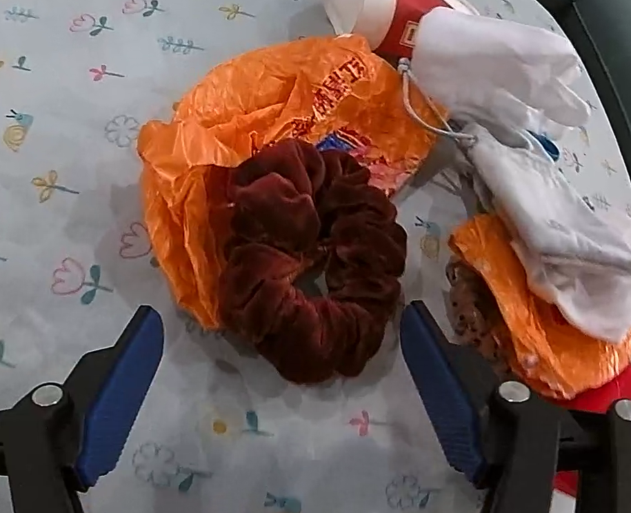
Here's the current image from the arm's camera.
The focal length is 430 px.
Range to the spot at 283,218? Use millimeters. about 140 mm
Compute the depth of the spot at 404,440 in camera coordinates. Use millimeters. about 163 mm
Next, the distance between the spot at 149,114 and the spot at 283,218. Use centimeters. about 8.5 cm
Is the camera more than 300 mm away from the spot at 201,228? no
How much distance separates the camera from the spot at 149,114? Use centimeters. about 17.0 cm
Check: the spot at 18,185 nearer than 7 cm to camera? no
